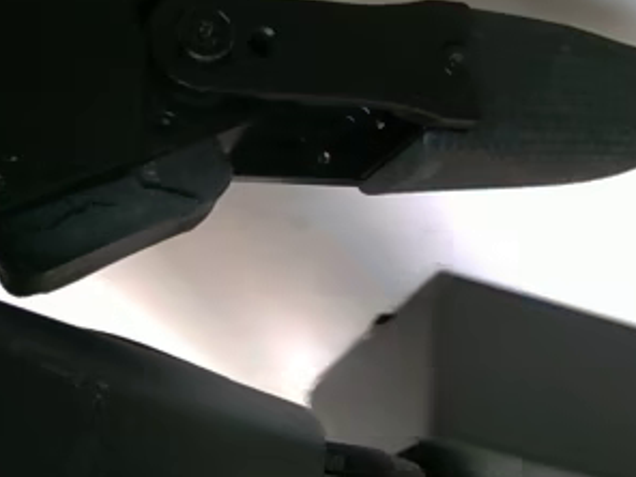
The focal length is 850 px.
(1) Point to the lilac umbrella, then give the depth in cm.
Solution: I can't answer that: there isn't a lilac umbrella in the photo.
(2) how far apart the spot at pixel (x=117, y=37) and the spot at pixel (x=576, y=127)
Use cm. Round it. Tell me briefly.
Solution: The distance from the spot at pixel (x=117, y=37) to the spot at pixel (x=576, y=127) is 5 cm.
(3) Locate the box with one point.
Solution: (x=570, y=420)
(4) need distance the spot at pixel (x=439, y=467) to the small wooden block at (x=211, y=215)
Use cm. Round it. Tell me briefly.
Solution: No small wooden block in view, so I can't say.
